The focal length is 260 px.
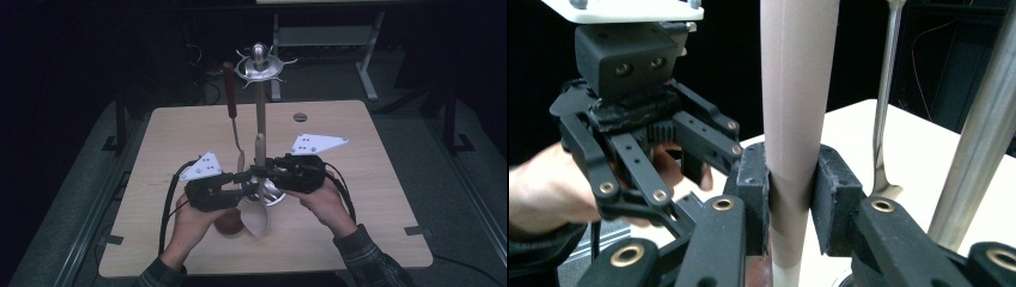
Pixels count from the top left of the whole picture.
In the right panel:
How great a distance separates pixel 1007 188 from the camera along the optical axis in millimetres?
376

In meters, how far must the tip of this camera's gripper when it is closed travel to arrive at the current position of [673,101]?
0.092

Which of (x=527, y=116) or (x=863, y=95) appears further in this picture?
(x=863, y=95)

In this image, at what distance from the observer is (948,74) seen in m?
1.203

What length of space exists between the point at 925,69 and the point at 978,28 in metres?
0.267

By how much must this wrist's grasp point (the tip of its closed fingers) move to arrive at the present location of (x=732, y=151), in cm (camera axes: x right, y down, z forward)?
(-2.6, -0.2, 3.9)

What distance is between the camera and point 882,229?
6.0 cm

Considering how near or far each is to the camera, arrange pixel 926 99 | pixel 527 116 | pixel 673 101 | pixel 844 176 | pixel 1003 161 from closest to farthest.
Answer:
pixel 844 176, pixel 673 101, pixel 1003 161, pixel 527 116, pixel 926 99

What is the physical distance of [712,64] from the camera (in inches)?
39.32

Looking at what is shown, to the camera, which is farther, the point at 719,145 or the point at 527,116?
the point at 527,116

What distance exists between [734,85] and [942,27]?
3.041ft

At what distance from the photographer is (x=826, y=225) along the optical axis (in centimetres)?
7.7

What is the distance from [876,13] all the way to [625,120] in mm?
1350

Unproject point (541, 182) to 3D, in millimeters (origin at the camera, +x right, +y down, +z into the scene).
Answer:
(-162, 29, 189)

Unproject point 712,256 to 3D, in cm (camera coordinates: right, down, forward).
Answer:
(-1.0, 2.2, 5.1)

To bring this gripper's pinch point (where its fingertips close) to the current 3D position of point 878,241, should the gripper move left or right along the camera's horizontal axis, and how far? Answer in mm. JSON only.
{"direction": "right", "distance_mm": 17}

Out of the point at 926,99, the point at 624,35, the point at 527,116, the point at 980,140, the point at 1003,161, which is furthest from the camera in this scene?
the point at 926,99

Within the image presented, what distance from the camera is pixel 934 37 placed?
1181 millimetres

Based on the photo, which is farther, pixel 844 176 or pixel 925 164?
pixel 925 164

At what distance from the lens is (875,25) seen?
1226mm

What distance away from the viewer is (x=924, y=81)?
1.308 metres

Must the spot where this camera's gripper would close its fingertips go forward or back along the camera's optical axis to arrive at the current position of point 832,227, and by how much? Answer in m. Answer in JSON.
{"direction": "back", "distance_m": 0.038}

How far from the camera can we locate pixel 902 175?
419 mm

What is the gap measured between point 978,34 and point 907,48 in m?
0.276

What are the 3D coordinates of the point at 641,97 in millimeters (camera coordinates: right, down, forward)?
(-74, -28, 159)

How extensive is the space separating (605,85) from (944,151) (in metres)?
0.521

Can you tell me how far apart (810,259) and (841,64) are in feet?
3.662
